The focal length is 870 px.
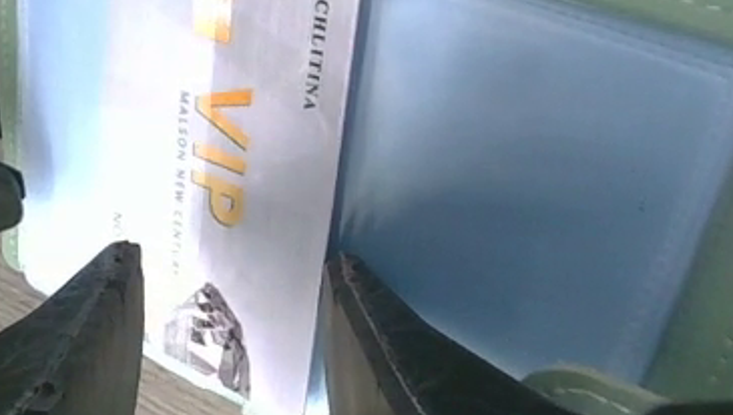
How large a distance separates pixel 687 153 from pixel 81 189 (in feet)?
0.40

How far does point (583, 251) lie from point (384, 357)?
0.145ft

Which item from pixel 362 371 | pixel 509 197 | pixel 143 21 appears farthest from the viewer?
pixel 143 21

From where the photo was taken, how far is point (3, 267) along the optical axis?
0.23 meters

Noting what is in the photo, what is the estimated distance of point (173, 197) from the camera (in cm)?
16.9

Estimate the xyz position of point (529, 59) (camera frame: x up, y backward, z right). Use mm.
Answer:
(21, -128, 23)

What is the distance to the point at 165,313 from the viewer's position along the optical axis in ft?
0.59

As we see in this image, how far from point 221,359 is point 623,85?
95mm

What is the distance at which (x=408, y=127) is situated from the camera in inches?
5.49

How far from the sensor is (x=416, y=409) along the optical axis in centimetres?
8.3

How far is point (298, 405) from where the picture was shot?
0.549 ft

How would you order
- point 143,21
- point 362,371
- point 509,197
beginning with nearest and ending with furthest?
1. point 362,371
2. point 509,197
3. point 143,21

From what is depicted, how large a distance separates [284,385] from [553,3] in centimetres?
8.7

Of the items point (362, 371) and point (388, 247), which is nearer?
point (362, 371)

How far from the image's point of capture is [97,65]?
0.17 metres

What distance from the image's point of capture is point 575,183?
0.13 meters

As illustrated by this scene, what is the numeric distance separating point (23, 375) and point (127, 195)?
0.301ft

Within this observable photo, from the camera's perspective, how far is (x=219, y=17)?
151 millimetres

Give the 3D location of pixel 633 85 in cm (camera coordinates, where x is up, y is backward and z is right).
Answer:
(1.7, -12.2, 3.5)

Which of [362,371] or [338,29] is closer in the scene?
[362,371]

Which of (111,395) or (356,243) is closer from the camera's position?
(111,395)

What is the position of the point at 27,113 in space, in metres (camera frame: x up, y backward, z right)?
(0.021, -0.188, -0.077)
